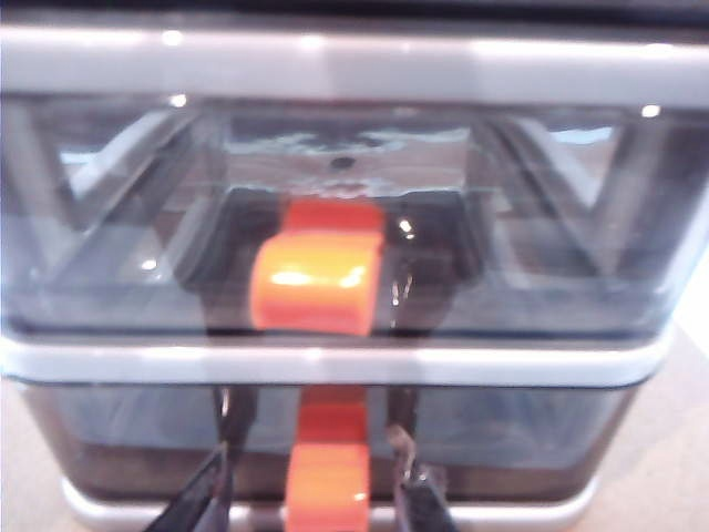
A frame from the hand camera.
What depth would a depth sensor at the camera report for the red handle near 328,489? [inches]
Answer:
3.7 inches
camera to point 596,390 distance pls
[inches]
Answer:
3.9 inches
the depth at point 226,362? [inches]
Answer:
3.6 inches
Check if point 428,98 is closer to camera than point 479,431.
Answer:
yes
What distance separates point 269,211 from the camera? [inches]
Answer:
3.5 inches
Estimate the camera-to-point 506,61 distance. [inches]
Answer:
2.7 inches
